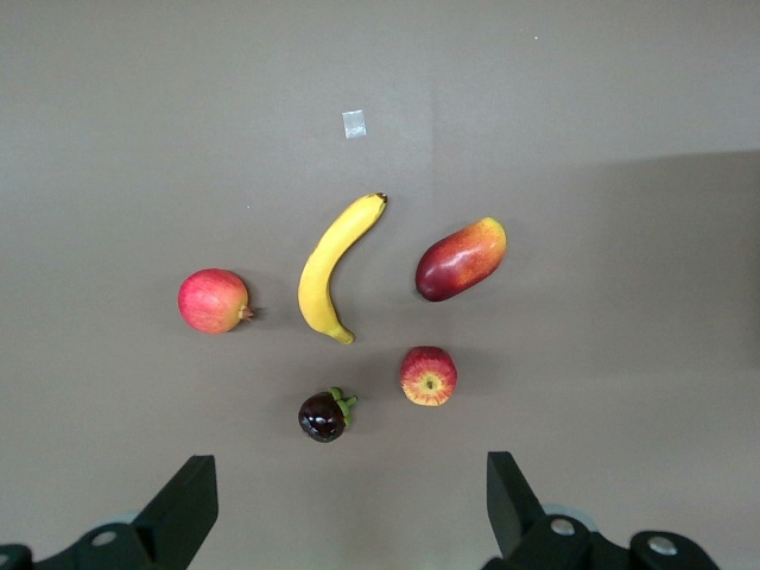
Is the apple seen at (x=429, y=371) narrow enough to fit between gripper fingers that open to 4.9 cm? Return a boolean.
false
how far and which way, in camera directions (left/right, up/down, forward/back), is the apple seen at (x=429, y=371) from the banana seen at (x=360, y=216)? Answer in cm.
8.0 cm right, 17.9 cm down and 1.3 cm forward
